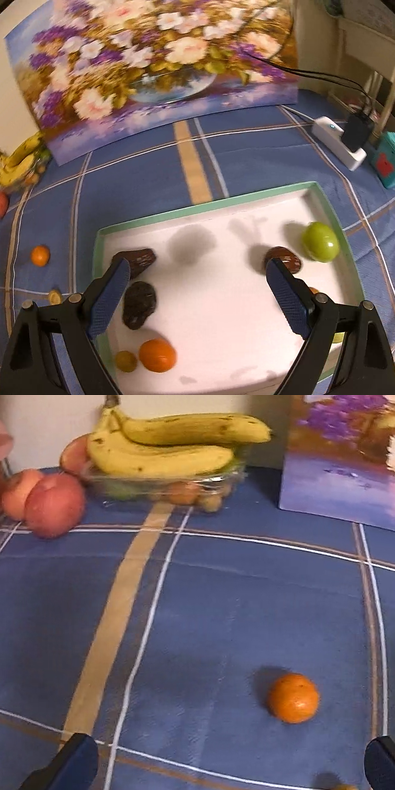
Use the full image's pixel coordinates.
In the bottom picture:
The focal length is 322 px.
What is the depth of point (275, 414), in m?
0.329
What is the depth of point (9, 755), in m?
0.203
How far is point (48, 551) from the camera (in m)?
0.315
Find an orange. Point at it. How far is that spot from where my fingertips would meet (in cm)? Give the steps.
Where the fingertips would meet: pixel (227, 724), depth ≈ 13.1 cm
Orange: pixel (292, 698), depth ≈ 21.0 cm
Ahead = object depth - fingertip depth = 21.0 - 13.1 = 7.9 cm
Right of the fingertips ≈ 4.4 cm
Down from the fingertips ≈ 0.3 cm
Distance = √(ahead² + right² + down²) = √(7.9² + 4.4² + 0.3²) = 9.0 cm
